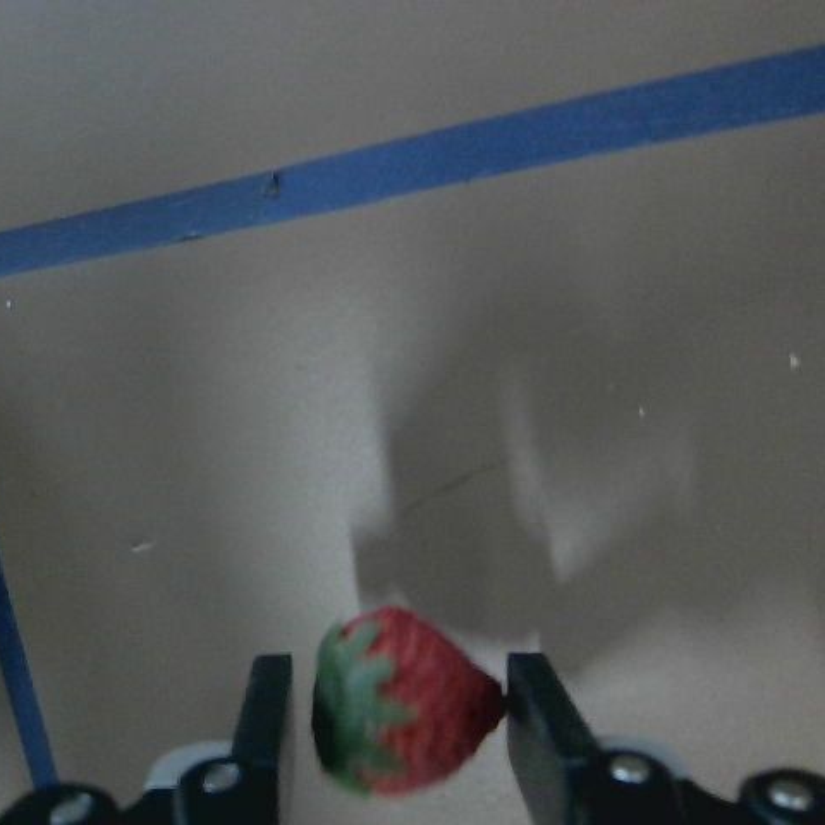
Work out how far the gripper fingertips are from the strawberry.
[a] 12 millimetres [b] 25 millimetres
b
